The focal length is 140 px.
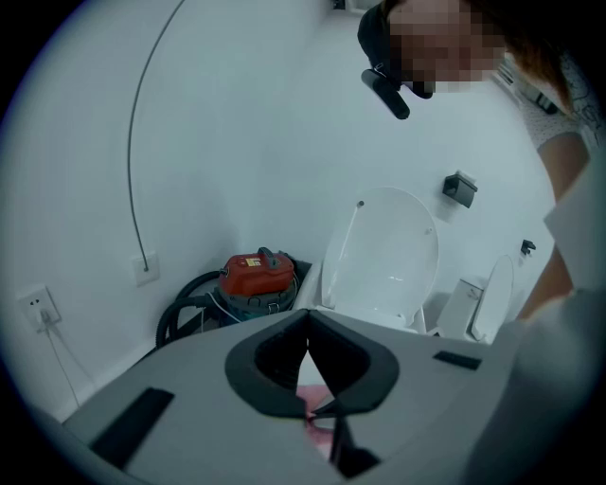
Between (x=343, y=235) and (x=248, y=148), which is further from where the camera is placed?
(x=248, y=148)

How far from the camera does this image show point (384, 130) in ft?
1.975

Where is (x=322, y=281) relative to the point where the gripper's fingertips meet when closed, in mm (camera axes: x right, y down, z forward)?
(45, 66, 300)

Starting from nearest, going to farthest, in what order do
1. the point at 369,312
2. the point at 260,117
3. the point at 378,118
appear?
the point at 369,312 < the point at 378,118 < the point at 260,117

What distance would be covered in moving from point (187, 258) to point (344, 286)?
59.8 centimetres

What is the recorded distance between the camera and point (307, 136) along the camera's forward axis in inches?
27.28

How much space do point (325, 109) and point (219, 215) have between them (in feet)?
2.686

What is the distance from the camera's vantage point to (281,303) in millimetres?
493

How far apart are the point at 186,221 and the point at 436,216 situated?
119.2 centimetres

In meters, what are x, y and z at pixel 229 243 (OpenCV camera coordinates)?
(-0.422, 0.015, 0.754)

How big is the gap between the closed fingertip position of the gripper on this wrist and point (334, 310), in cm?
30.6

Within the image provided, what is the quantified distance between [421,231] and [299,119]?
0.835 m

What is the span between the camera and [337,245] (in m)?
0.410

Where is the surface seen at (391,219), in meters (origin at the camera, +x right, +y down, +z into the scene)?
(0.272, -0.069, 0.404)

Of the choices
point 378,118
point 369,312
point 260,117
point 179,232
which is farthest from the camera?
point 260,117

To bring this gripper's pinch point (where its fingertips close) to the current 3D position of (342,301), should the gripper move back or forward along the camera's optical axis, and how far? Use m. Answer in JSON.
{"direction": "forward", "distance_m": 0.293}

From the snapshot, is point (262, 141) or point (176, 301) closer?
point (176, 301)

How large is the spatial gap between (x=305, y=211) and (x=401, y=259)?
1.730ft

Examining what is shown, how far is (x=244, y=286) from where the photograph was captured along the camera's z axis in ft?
1.509

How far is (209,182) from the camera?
499 millimetres

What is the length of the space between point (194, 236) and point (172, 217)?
0.132 meters

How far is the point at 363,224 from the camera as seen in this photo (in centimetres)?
41.2

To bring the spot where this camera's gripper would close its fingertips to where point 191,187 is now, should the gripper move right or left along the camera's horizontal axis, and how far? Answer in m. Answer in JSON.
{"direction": "left", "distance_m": 0.417}

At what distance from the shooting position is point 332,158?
69.2 cm

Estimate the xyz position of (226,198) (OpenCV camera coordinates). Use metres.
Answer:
(-0.380, -0.210, 0.635)

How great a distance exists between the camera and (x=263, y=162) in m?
0.760

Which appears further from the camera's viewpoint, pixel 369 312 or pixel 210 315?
pixel 210 315
